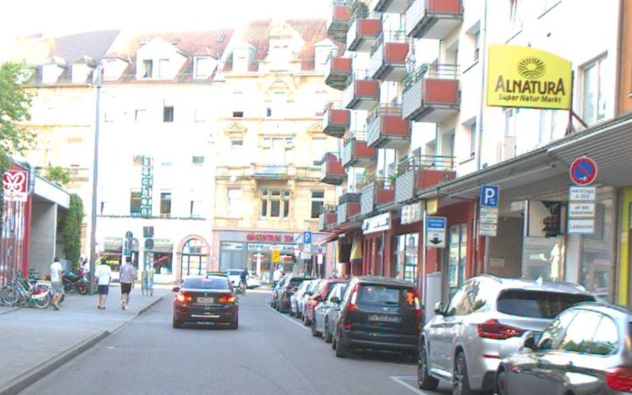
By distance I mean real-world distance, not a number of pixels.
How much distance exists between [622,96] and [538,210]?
4448 mm

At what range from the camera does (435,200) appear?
4015 cm

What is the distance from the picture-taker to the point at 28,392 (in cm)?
1604

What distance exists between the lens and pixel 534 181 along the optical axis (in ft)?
106

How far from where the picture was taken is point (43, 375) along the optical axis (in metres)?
18.0

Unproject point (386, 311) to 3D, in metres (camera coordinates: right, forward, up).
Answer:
(1.36, 24.67, -2.11)

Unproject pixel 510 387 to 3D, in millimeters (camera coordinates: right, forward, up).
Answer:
(2089, 13699, -1952)

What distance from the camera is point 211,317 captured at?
1324 inches

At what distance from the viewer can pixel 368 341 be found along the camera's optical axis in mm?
24535

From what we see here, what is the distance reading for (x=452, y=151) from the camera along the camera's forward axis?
147ft

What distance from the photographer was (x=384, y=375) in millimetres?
20903

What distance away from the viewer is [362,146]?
2419 inches

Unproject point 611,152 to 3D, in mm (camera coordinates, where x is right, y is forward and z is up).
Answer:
(5156, 22589, 732)
